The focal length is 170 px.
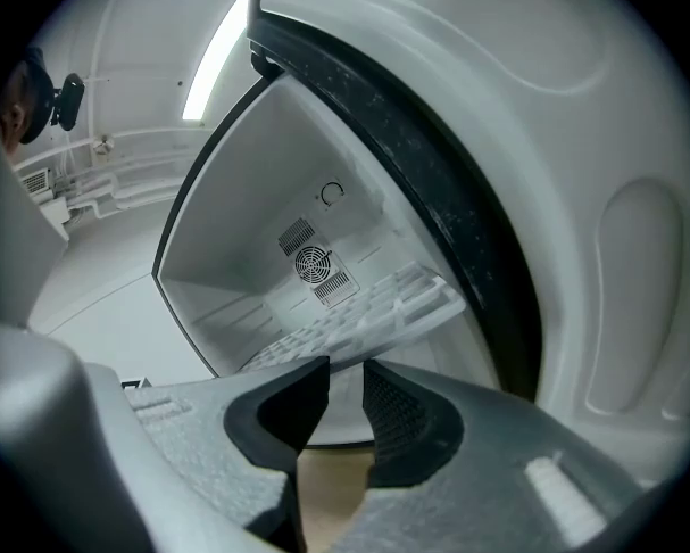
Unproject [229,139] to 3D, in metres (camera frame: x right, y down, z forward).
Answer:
(-0.124, -0.145, 0.134)

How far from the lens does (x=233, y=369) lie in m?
0.277

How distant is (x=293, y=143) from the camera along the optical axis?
0.662 feet

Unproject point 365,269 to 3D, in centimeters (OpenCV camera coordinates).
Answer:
(4.2, -1.5, 35.4)

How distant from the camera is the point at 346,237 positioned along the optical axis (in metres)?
0.343

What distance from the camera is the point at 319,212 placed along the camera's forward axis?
13.44 inches

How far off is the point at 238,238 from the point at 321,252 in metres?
0.180

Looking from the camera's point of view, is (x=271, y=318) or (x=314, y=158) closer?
(x=314, y=158)

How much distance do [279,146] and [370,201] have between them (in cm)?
18.5

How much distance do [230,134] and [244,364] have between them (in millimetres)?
378

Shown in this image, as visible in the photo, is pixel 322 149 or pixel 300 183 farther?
pixel 300 183

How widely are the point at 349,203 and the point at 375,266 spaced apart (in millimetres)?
138

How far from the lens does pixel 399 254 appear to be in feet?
1.077

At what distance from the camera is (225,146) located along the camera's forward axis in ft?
0.453

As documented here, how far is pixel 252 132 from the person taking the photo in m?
0.146

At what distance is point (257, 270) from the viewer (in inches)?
16.24

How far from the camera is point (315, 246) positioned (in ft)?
1.187

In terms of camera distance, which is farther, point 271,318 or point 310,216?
point 271,318

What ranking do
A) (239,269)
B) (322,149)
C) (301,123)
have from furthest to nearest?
(239,269) → (322,149) → (301,123)

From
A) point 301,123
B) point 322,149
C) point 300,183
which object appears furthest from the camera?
point 300,183

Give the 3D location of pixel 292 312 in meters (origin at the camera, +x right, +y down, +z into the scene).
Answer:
(-0.133, 0.091, 0.423)

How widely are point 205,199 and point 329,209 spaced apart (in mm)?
220

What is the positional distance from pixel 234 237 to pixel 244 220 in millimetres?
48
